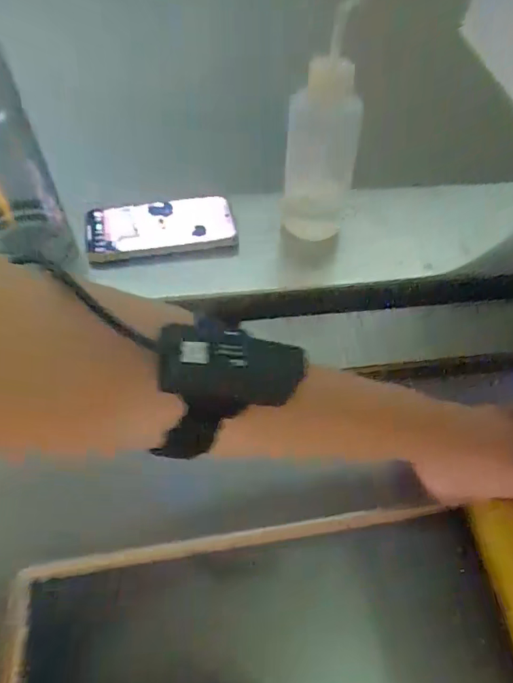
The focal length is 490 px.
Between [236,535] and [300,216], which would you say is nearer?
[236,535]

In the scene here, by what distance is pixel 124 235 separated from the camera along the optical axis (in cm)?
55.1

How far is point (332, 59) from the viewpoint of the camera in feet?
1.472

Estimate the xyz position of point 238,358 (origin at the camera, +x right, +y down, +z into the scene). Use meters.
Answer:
(-0.009, 0.009, 0.234)

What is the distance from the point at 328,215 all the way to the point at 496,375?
25.7 centimetres

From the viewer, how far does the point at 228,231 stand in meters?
0.560

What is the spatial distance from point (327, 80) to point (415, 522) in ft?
1.344

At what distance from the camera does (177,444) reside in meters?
0.289

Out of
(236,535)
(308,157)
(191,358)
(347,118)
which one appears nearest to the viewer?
(191,358)

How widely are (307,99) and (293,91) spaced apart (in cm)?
1.4

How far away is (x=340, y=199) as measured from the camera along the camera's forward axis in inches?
22.68

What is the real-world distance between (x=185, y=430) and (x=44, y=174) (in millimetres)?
349

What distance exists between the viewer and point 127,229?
557 millimetres

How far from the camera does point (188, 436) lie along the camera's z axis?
28.3cm

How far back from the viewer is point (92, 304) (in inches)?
9.21

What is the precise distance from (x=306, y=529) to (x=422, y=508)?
10.4 cm

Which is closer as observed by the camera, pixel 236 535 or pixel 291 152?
pixel 236 535

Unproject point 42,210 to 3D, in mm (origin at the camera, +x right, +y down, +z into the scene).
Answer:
(-222, -134, 545)

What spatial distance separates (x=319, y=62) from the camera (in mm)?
453

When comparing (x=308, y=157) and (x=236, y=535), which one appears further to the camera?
(x=308, y=157)

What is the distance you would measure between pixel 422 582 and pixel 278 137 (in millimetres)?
467

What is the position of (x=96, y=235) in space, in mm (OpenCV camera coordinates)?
(-172, -112, 557)

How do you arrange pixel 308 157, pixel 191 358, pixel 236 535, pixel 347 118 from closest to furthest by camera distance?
pixel 191 358, pixel 236 535, pixel 347 118, pixel 308 157
